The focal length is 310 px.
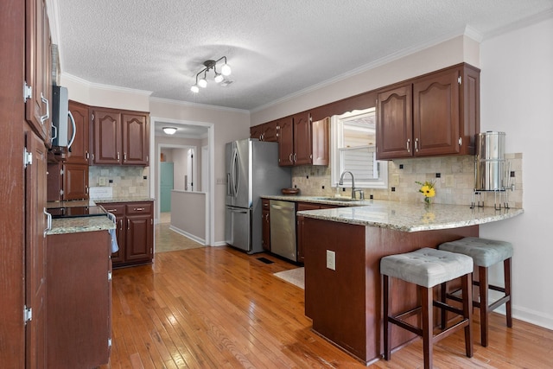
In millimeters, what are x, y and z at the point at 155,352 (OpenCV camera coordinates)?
(-828, 1143, 2131)

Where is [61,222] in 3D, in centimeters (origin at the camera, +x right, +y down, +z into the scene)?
(-136, 24, 198)

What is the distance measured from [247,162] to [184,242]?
7.11 feet

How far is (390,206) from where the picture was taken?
9.83 ft

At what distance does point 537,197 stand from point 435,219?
1191 mm

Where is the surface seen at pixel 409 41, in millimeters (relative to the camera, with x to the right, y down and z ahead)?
(1279, -1375, 3014)

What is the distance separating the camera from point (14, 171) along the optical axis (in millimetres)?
1029

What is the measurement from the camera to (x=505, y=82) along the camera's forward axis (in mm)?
2721

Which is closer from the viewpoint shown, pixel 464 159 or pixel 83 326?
pixel 83 326

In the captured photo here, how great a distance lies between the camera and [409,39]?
2.96m

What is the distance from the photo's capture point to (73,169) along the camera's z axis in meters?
3.94

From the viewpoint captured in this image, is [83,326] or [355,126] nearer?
[83,326]

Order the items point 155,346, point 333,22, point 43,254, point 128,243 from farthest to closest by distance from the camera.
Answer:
point 128,243
point 333,22
point 155,346
point 43,254

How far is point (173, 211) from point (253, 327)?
219 inches

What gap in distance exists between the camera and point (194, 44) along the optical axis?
3062 millimetres

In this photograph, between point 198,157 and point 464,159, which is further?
point 198,157

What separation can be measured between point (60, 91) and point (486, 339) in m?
3.25

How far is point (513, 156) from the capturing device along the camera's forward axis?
2660 mm

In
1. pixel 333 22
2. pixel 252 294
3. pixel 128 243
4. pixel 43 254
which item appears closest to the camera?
pixel 43 254

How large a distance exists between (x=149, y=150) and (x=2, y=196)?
154 inches

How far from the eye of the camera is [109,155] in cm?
434

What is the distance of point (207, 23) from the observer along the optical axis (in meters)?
2.65

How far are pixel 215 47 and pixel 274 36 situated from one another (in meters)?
0.62
